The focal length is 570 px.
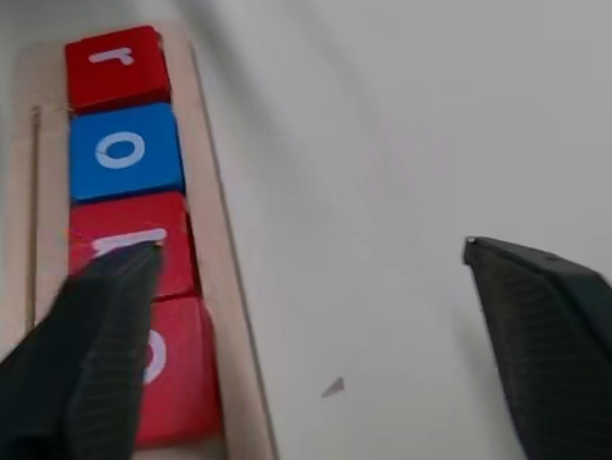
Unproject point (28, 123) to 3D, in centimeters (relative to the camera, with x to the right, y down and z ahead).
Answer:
(-8.8, -3.4, 17.4)

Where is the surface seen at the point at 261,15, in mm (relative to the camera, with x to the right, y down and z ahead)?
(-17, -80, 208)

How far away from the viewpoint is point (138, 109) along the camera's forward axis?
0.561 ft

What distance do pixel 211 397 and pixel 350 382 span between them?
0.036 metres

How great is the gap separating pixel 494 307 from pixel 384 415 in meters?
0.056

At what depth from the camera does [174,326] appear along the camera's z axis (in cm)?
13.9

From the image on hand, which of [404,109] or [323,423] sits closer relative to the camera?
[323,423]

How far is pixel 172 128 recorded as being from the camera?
168 mm

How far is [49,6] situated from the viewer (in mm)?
207

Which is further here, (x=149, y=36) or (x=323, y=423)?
(x=149, y=36)

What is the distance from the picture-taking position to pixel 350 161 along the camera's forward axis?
6.99 inches

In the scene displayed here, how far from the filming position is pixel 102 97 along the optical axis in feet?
0.567

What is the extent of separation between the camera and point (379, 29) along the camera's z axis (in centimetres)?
20.5

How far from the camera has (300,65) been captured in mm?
196

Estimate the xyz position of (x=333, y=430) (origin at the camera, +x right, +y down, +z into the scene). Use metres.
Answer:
(0.006, 0.048, 0.140)

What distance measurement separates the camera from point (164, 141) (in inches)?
6.52

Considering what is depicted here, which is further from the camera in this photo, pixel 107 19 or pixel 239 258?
pixel 107 19

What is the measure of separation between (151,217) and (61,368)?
9.2 centimetres

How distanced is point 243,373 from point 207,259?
0.033 m

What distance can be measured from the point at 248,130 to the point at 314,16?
5.8 cm

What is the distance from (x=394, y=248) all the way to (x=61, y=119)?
11.0cm
